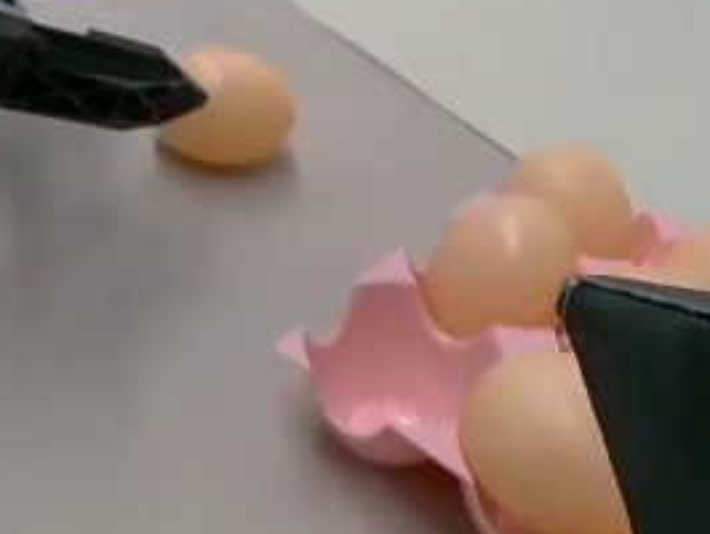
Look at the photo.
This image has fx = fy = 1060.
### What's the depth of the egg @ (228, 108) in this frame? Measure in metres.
0.343 m.

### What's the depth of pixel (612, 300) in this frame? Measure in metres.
0.100 m.

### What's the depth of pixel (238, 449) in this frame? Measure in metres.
0.273 m.

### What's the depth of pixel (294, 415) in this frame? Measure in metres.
0.287 m.

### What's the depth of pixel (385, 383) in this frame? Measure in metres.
0.284 m.

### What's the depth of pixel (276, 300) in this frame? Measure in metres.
0.321 m.

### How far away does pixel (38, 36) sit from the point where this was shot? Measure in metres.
0.266 m.

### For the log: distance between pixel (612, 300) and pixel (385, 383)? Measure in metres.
0.186 m.

